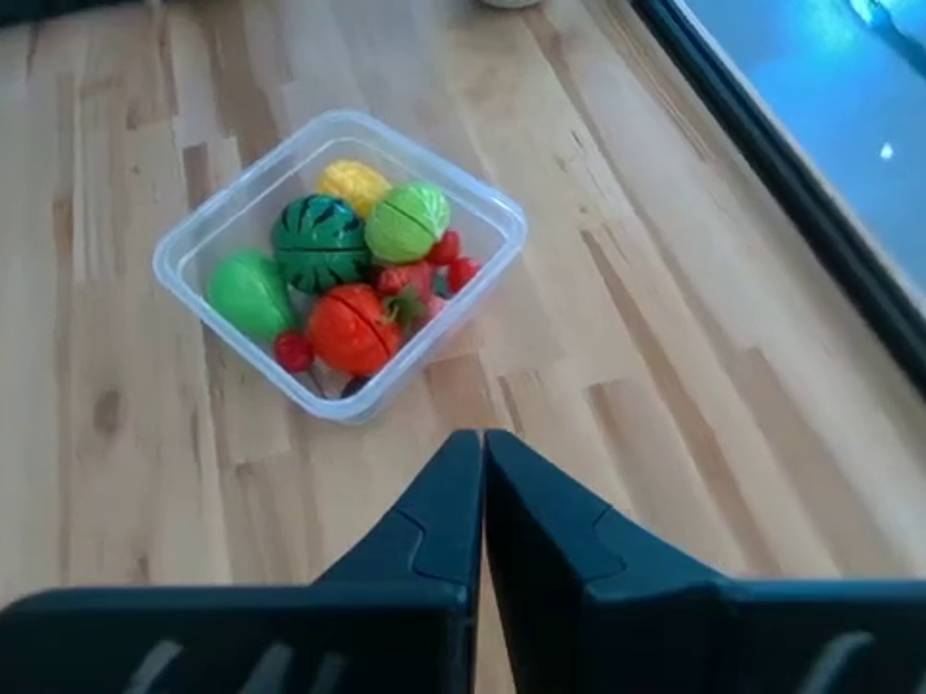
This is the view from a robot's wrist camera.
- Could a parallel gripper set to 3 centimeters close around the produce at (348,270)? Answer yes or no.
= No.
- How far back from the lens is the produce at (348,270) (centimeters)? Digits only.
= 37.0
